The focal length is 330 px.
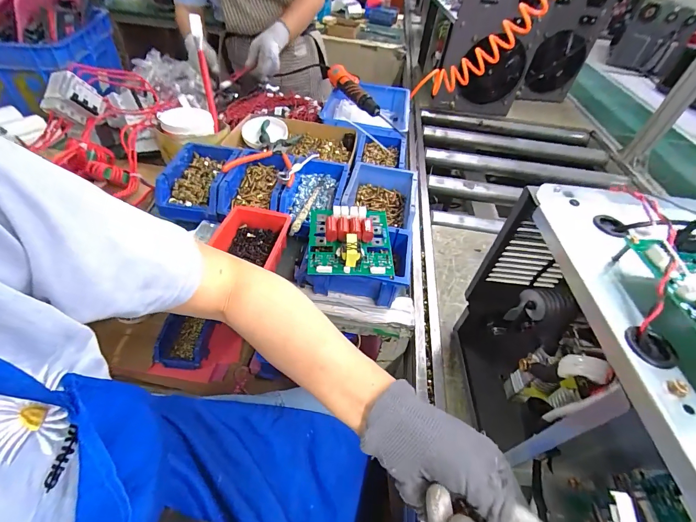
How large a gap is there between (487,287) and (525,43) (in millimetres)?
841

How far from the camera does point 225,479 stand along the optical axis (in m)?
0.41

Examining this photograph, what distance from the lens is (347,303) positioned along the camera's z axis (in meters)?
0.49

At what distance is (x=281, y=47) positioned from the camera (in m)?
0.87

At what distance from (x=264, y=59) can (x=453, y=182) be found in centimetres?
58.7

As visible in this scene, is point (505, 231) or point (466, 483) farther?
point (505, 231)

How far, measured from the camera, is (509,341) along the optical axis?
46.9cm

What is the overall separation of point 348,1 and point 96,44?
1302mm

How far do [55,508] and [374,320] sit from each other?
1.165ft

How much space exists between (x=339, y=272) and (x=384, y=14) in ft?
5.80

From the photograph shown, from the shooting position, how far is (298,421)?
0.49 metres

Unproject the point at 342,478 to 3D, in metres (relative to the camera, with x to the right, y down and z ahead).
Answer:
(-0.008, 0.307, 0.461)

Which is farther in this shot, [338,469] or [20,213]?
[338,469]

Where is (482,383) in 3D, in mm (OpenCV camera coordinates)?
(188, 172, 457)

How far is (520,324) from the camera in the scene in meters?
0.47

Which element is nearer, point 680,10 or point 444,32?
point 444,32

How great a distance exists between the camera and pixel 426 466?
23.6cm

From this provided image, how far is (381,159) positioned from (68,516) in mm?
686

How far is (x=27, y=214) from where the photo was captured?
174mm

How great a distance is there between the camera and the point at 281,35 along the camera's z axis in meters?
0.85

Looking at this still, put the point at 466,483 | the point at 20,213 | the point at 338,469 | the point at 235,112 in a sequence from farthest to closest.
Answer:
the point at 235,112 > the point at 338,469 > the point at 466,483 > the point at 20,213

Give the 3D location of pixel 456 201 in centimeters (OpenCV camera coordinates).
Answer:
(36.7, -20.2, 111.0)

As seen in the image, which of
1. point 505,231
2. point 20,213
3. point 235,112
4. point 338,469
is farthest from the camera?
point 235,112
